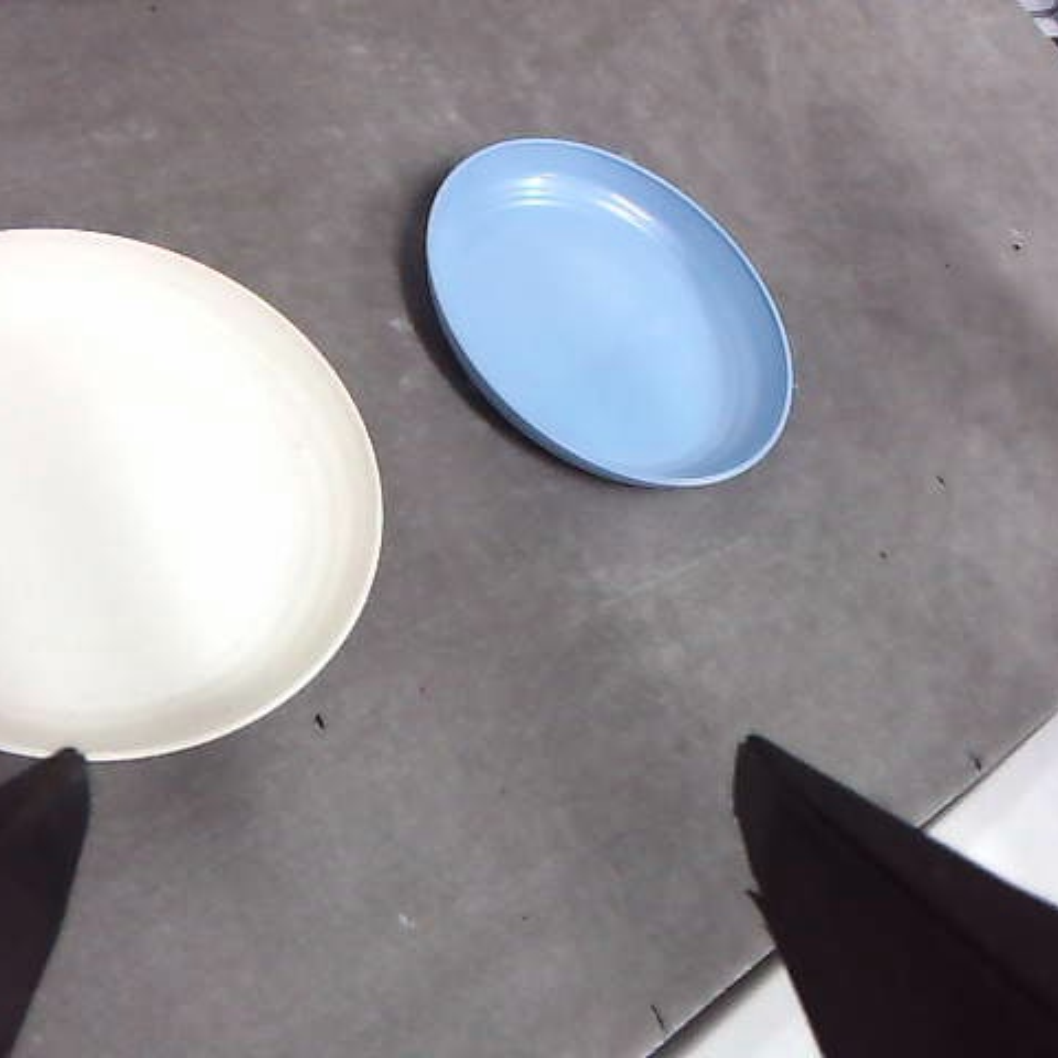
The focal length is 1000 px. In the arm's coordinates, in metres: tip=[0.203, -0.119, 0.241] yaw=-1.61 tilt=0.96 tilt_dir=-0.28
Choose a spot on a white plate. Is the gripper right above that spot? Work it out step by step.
White plate: pixel (69, 483)
Going straight down, the gripper lands at: (177, 1004)
Gap right in the picture ~ -0.062 m
Gap up in the picture ~ 0.166 m
Picture right, in the arm's axes = (cos(yaw), sin(yaw)) = (cos(-1.61), sin(-1.61)) = (-0.039, -0.999)
Picture up, in the arm's axes = (-sin(yaw), cos(yaw)) = (0.999, -0.039)
Move = gap right * picture right + gap up * picture up = -0.062 * (-0.039, -0.999) + 0.166 * (0.999, -0.039) = (0.168, 0.055) m
New position = tip + move = (0.203, -0.119) + (0.168, 0.055) = (0.371, -0.064) m
Length of the move = sqrt(0.168**2 + 0.055**2) = 0.177 m
Lined up (within 0.02 m)? 0.177 >= 0.02, so no
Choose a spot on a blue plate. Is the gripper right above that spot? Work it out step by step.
Blue plate: pixel (602, 307)
Going straight down, the gripper lands at: (177, 1004)
Gap right in the picture ~ 0.168 m
Gap up in the picture ~ 0.323 m
Picture right, in the arm's axes = (cos(yaw), sin(yaw)) = (cos(-1.61), sin(-1.61)) = (-0.039, -0.999)
Picture up, in the arm's axes = (-sin(yaw), cos(yaw)) = (0.999, -0.039)
Move = gap right * picture right + gap up * picture up = 0.168 * (-0.039, -0.999) + 0.323 * (0.999, -0.039) = (0.316, -0.180) m
New position = tip + move = (0.203, -0.119) + (0.316, -0.180) = (0.519, -0.299) m
Length of the move = sqrt(0.316**2 + (-0.180)**2) = 0.364 m
Lined up (within 0.02 m)? 0.364 >= 0.02, so no
